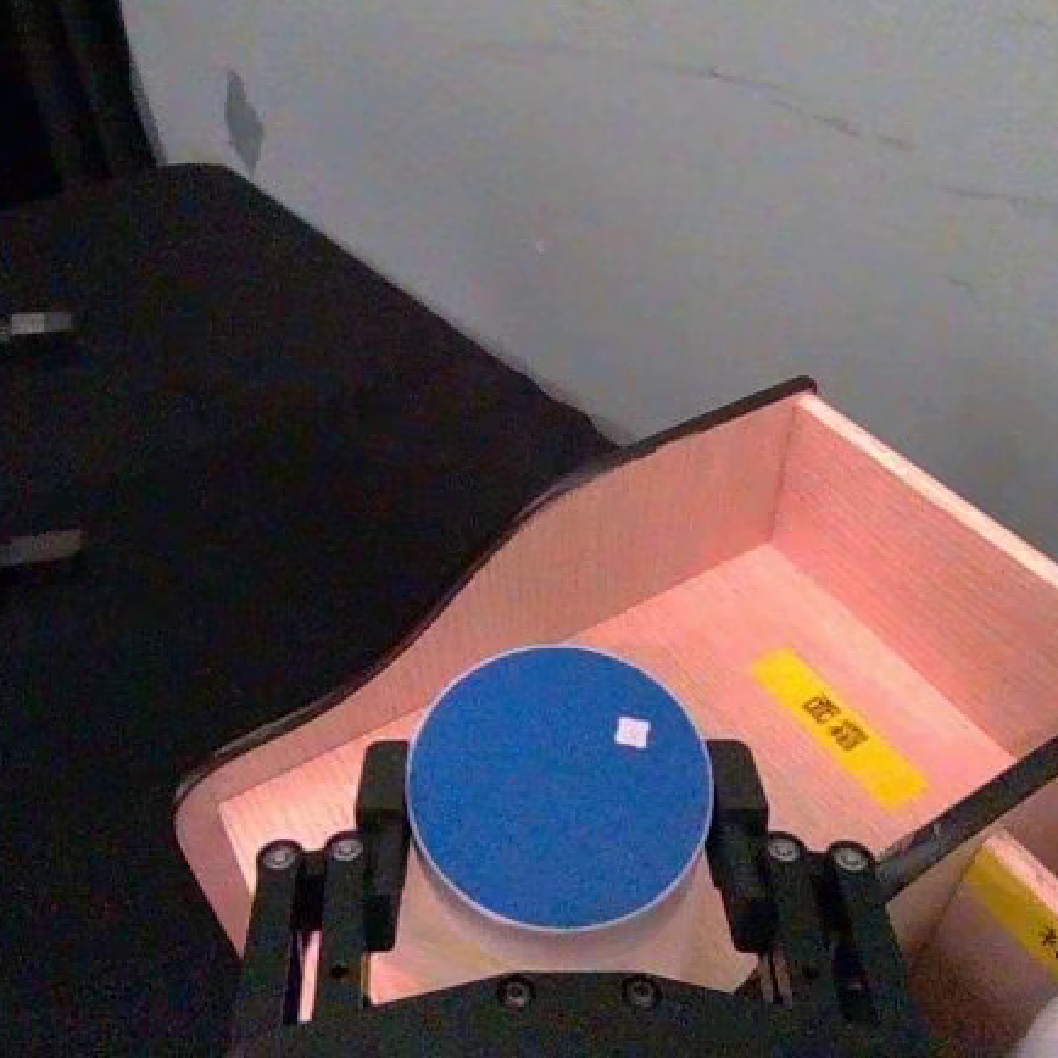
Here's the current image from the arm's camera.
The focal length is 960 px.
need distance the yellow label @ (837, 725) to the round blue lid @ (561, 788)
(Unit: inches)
Best guess: 4.8 in.
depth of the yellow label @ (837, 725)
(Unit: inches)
Estimated at 9.5 in.
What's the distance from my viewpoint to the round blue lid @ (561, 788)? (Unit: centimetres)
About 14.6 cm from the camera.
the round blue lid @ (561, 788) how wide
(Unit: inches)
roughly 1.8 in
